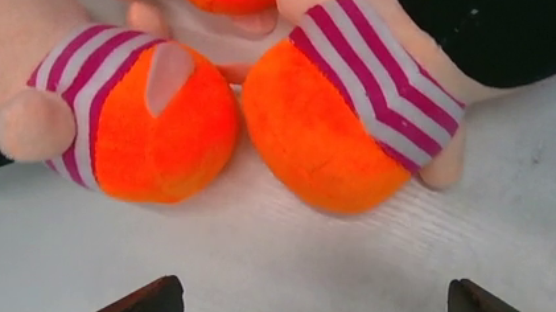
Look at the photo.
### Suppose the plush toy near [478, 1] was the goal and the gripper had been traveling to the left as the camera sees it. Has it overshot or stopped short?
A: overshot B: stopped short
A

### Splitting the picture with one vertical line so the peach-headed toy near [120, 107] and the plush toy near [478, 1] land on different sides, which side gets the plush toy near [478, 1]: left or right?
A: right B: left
A

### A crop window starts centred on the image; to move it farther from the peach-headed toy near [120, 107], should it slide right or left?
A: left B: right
B

